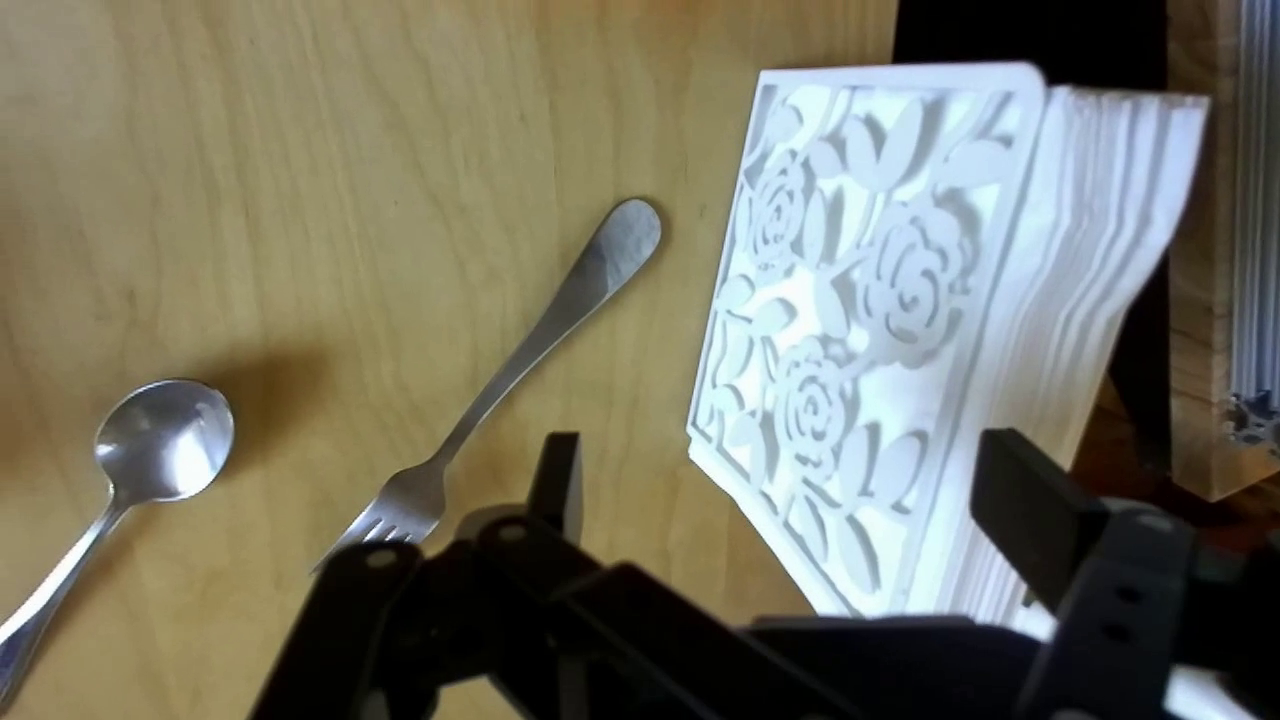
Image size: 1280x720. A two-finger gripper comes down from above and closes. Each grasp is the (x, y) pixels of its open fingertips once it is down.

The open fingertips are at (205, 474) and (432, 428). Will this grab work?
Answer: No

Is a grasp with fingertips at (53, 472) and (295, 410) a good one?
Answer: Yes

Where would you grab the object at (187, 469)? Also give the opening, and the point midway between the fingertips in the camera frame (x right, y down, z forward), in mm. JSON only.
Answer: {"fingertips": [[67, 423], [235, 494]], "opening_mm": 60, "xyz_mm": [-184, 36, 276]}

